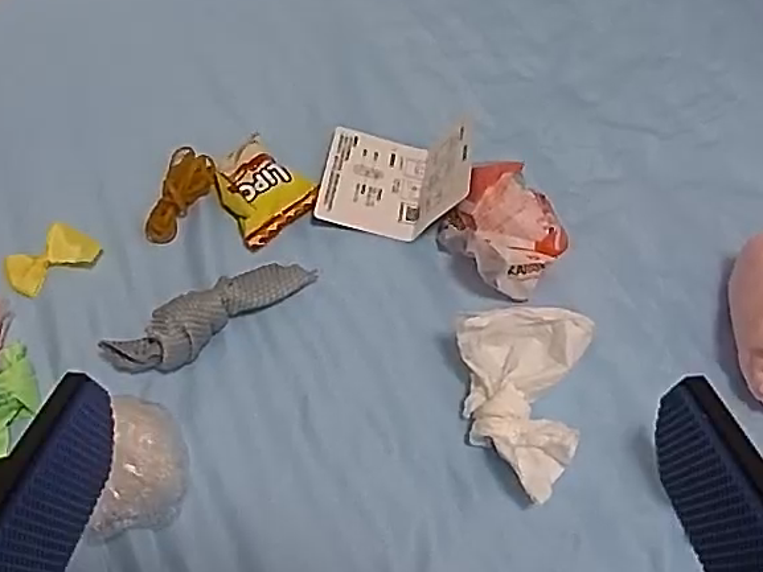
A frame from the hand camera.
[request] If the robot turns its camera a little to the left, does the crumpled red-white wrapper move toward the middle of the view? Answer in JSON.
[reply] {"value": "no"}
[request] To shove the crumpled red-white wrapper toward the middle of the image, which side of it do you press on, right or left? Answer in JSON.
[reply] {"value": "right"}
